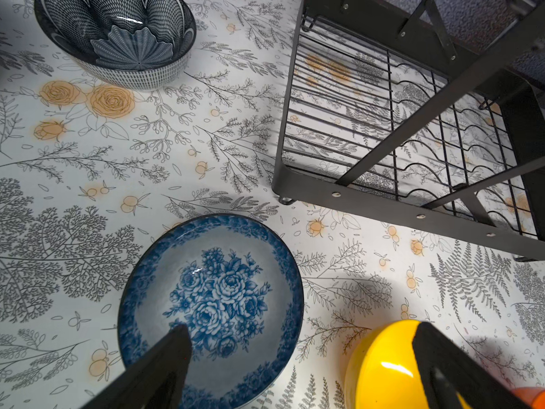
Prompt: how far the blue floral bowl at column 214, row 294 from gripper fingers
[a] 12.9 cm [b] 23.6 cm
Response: a

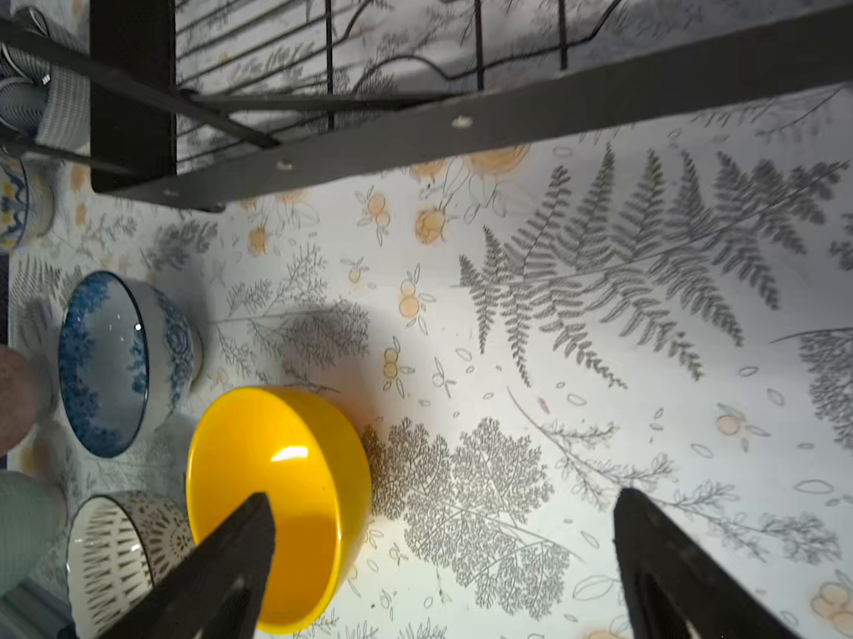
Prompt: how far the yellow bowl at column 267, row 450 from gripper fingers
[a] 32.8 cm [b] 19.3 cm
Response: b

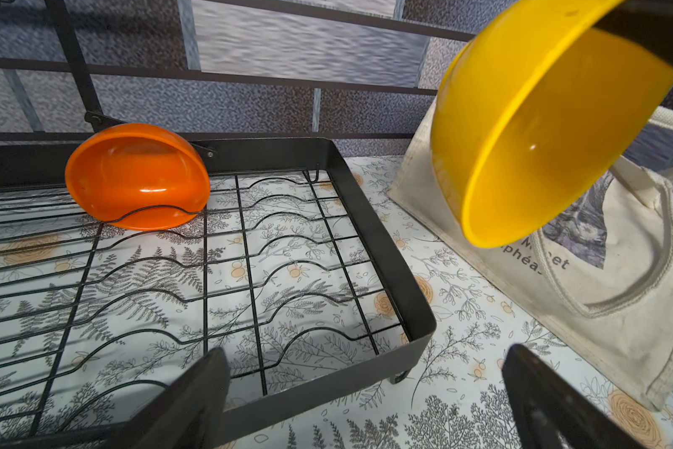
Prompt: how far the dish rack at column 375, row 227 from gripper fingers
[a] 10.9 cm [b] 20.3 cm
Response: b

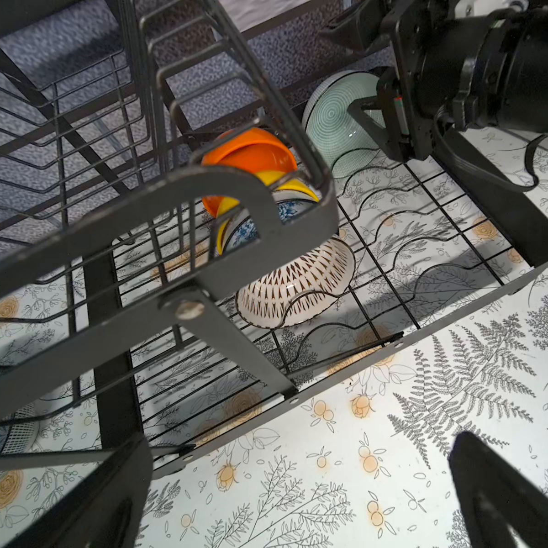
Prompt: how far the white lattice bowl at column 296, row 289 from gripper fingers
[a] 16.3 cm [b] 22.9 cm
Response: b

